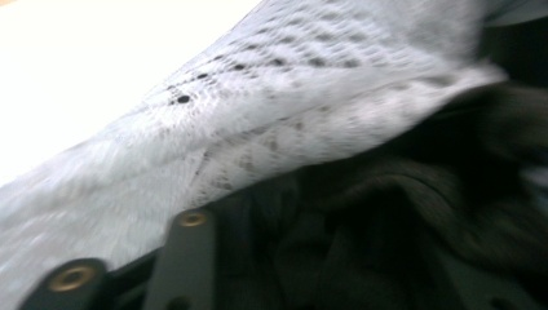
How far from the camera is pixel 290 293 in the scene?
8.1 centimetres

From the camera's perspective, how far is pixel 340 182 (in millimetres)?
88

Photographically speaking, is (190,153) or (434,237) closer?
(434,237)

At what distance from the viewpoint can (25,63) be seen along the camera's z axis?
0.196 metres

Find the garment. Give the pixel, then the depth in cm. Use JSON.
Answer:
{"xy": [388, 226], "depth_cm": 8.1}

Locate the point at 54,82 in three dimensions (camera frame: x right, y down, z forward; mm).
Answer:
(-150, -50, 190)

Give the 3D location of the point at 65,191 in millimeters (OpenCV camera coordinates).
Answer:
(-78, 14, 104)

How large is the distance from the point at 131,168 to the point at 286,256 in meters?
0.063

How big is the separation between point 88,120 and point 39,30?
4.39 inches

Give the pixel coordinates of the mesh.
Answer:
(272,110)

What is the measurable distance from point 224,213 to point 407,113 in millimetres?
63

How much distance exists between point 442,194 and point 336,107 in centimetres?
3.9

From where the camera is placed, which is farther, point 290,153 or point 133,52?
point 133,52

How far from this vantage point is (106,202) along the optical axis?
0.339ft

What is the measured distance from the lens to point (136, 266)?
7.5 centimetres

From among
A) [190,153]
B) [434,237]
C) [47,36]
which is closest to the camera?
[434,237]

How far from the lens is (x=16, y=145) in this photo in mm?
157

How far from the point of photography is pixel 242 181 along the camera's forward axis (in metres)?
0.091

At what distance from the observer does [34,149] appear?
15.8 cm
